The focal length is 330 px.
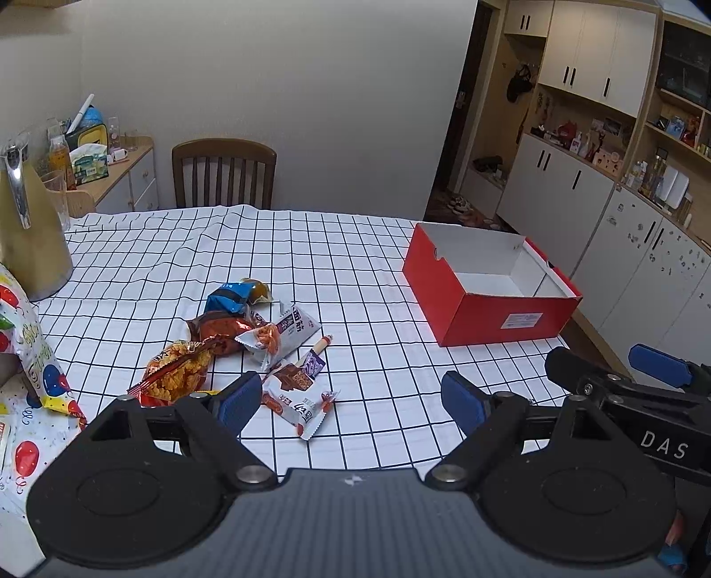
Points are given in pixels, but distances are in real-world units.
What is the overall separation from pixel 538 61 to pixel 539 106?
0.658 m

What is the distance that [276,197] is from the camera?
1376 millimetres

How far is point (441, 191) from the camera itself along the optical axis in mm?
3219

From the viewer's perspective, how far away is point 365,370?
43.8 centimetres

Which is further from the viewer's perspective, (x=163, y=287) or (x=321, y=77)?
(x=321, y=77)

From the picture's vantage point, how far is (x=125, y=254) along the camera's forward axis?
1.764 feet

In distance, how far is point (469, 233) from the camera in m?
0.616

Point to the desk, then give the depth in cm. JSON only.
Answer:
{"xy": [378, 276], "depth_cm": 61.6}

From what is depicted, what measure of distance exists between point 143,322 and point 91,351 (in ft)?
0.316

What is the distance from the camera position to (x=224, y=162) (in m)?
1.198

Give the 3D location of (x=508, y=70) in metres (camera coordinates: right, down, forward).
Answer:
(1.490, -2.151, 2.363)

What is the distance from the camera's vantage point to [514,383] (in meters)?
0.455

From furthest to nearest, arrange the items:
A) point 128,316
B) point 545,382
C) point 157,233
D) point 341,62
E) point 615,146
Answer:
point 615,146 → point 341,62 → point 157,233 → point 545,382 → point 128,316

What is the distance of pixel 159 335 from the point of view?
41.3 cm

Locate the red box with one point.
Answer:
[485, 289]

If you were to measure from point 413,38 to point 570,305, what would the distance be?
1.209 m

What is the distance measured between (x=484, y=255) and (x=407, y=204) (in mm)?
975

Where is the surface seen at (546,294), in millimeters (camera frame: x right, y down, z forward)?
(389, -5, 583)

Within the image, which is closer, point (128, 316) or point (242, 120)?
point (128, 316)
